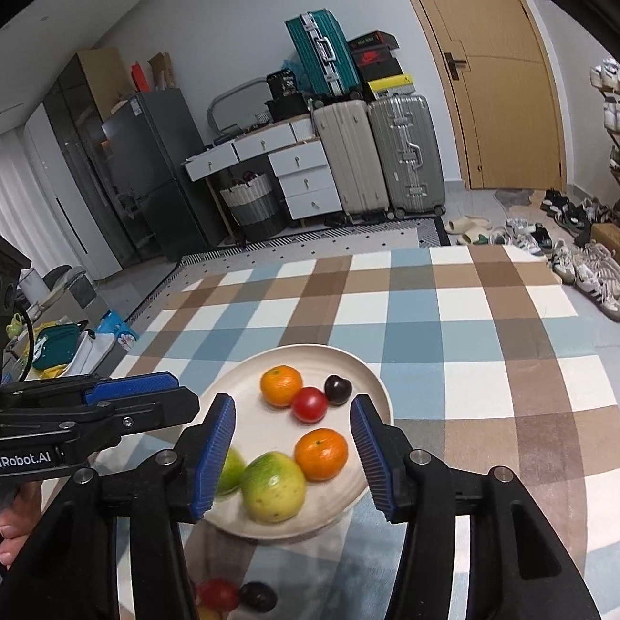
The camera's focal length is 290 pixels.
Query: How wide must the gripper open to fit around the red tomato at pixel 308,403?
(1) 3.1 centimeters
(2) 4.9 centimeters
Result: (1) 3.1 centimeters
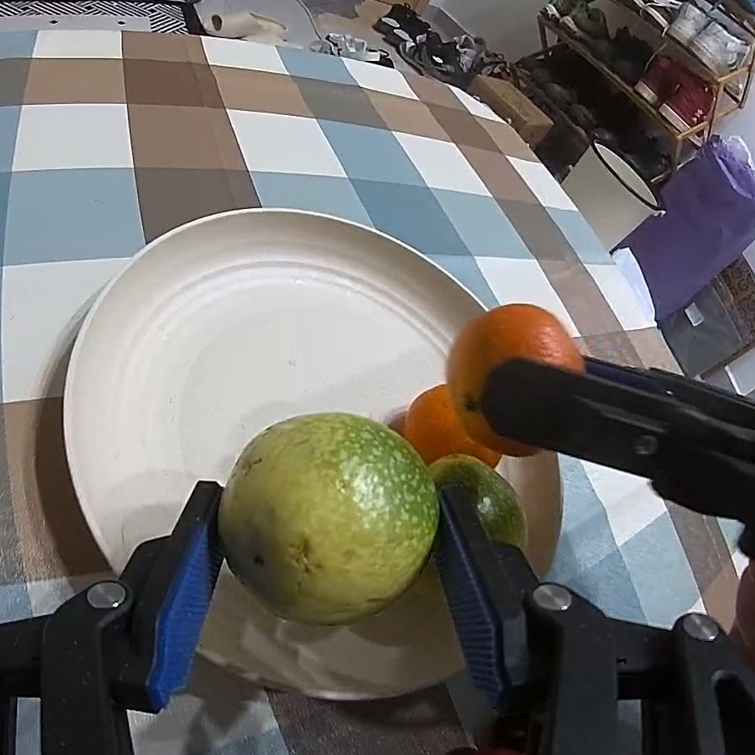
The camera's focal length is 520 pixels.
Query: How wide must the gripper open to fit around the large green speckled fruit at pixel 327,520?
(1) 4.5 centimeters
(2) 2.3 centimeters
(3) 8.6 centimeters
Result: (1) 4.5 centimeters
